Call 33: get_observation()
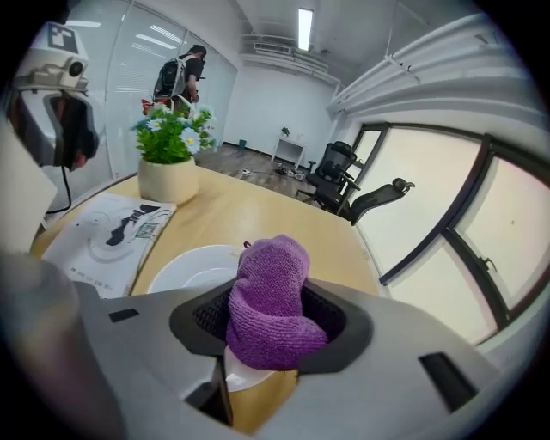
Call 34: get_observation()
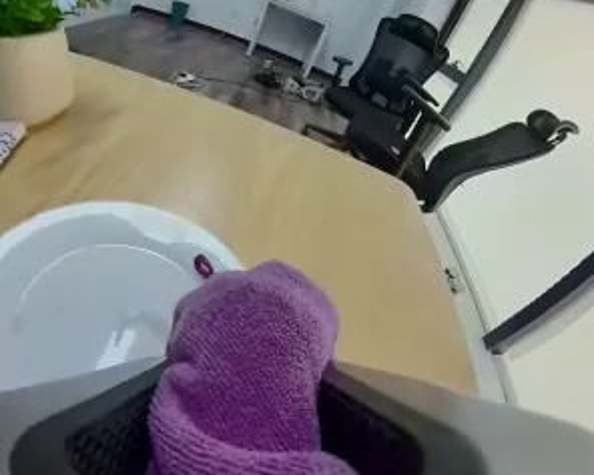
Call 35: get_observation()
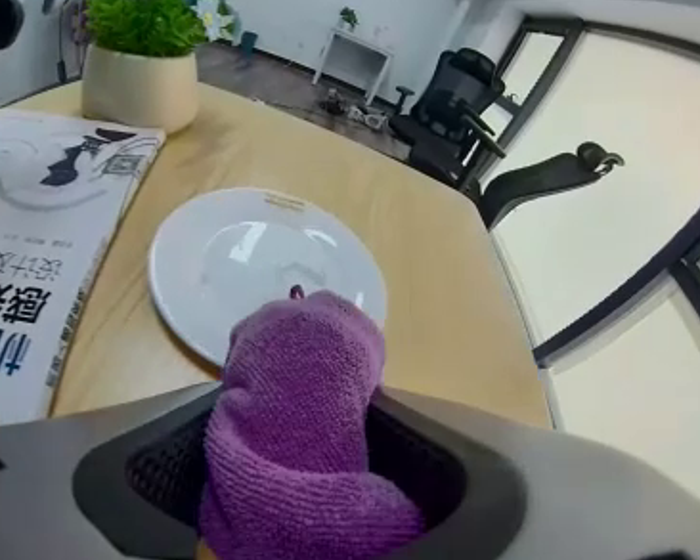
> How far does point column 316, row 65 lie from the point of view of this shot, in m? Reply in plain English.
The estimated depth of point column 316, row 65 from the camera is 3.3 m.
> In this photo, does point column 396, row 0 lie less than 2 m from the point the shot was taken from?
No.
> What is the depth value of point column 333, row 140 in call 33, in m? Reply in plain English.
The camera depth at point column 333, row 140 in call 33 is 3.0 m.
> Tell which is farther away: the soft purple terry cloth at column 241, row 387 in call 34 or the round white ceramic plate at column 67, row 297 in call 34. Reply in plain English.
Seen from the camera, of the soft purple terry cloth at column 241, row 387 in call 34 and the round white ceramic plate at column 67, row 297 in call 34 the further one is the round white ceramic plate.
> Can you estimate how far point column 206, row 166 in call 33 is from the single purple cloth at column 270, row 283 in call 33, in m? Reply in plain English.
The segment joining the single purple cloth at column 270, row 283 in call 33 and point column 206, row 166 in call 33 has a length of 2.7 m.
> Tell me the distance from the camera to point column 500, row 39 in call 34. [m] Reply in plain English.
Measured from the camera, point column 500, row 39 in call 34 is 1.8 m away.
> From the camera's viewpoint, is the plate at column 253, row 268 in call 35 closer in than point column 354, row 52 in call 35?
Yes.
